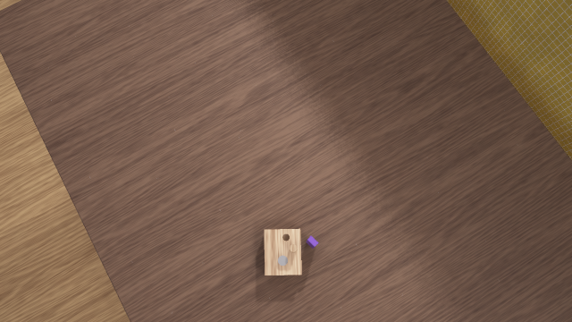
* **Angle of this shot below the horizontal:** 76°
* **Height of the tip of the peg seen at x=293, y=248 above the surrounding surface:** 0.9 in
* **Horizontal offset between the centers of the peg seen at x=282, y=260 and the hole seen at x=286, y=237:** 1.3 in
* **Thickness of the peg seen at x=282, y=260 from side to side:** 0.6 in
